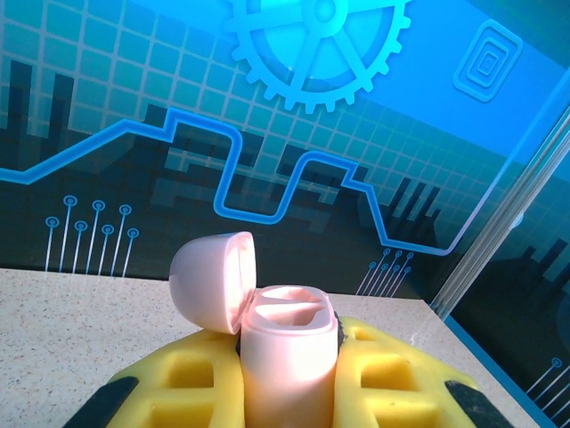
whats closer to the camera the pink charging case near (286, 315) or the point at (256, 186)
the pink charging case near (286, 315)

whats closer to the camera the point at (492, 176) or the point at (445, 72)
the point at (445, 72)

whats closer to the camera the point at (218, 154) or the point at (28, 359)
the point at (28, 359)

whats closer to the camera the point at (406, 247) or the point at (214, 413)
the point at (214, 413)

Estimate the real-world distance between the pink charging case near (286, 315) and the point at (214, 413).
0.029 m

